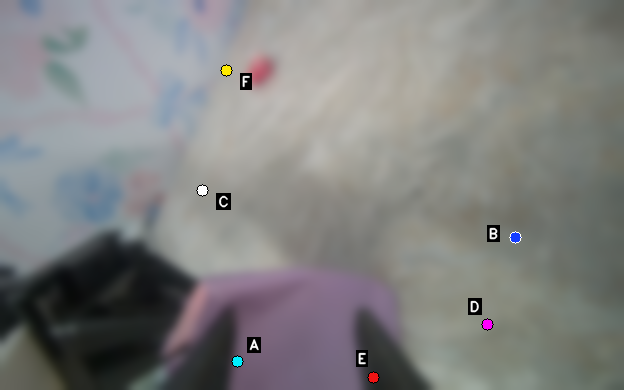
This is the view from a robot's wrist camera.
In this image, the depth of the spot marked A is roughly 9 cm.
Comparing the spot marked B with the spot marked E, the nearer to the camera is the spot marked E.
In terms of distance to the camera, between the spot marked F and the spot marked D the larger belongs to the spot marked F.
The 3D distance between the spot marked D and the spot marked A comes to 19 cm.
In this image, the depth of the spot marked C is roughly 50 cm.
